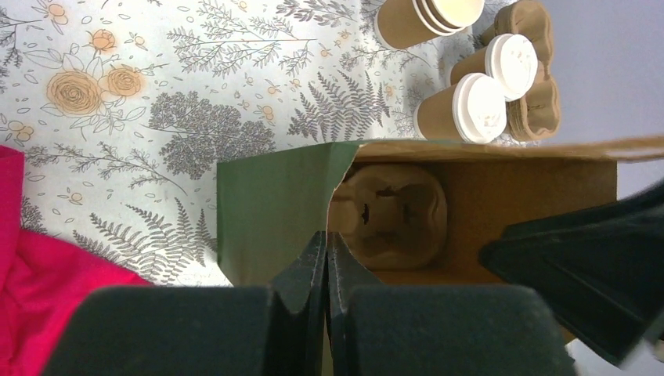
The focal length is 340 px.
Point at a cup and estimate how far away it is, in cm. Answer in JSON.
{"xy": [462, 113], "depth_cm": 40.6}
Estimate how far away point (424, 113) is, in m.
0.472
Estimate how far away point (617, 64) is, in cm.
59.7
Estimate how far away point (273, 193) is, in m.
0.200
